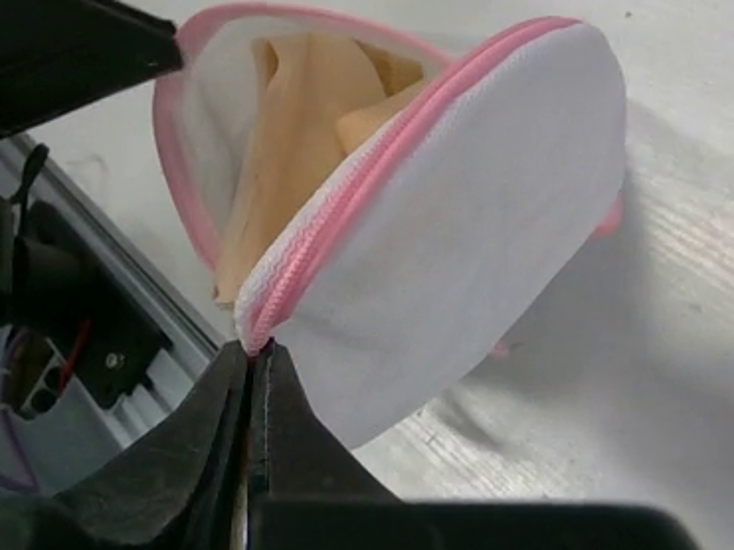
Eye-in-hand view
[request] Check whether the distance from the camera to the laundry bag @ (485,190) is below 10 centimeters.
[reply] No.
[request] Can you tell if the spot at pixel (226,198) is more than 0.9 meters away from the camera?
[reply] No.
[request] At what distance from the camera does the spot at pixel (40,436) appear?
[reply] The spot at pixel (40,436) sits about 56.6 centimeters away.
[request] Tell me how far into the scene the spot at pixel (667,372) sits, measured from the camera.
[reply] Its depth is about 36.2 centimeters.
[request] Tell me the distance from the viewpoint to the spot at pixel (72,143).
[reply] I'd estimate 63.6 centimeters.
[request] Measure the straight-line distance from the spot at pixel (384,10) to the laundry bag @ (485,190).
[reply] It comes to 33.7 centimeters.
